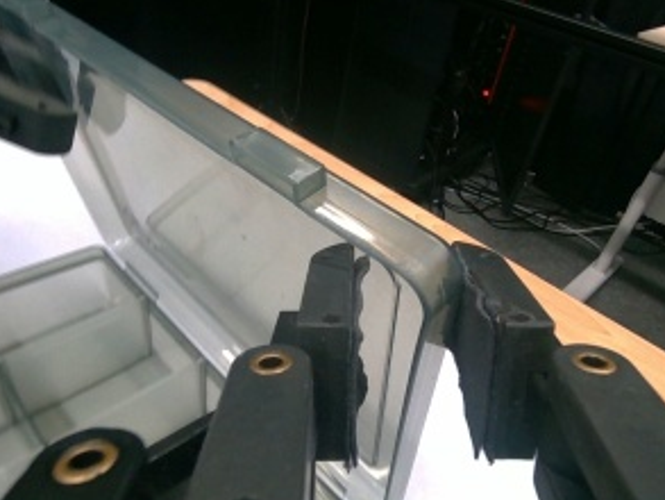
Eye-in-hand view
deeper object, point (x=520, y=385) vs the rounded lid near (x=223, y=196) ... The rounded lid near (x=223, y=196)
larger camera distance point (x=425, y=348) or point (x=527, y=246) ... Point (x=527, y=246)
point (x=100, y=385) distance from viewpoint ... 246 mm
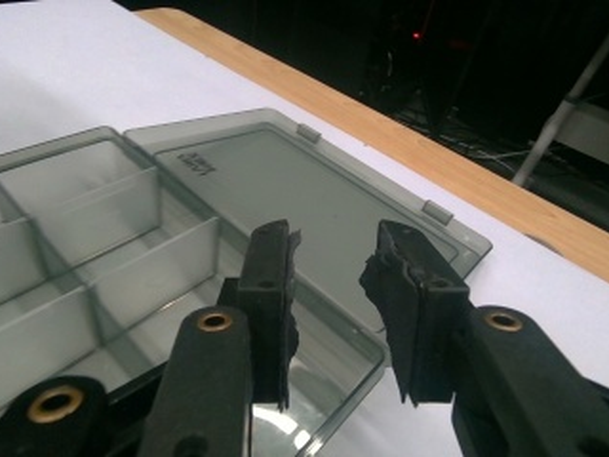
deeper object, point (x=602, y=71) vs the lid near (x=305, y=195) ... Point (x=602, y=71)
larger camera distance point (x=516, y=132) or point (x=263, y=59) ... Point (x=516, y=132)
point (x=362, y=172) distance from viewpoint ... 312 mm
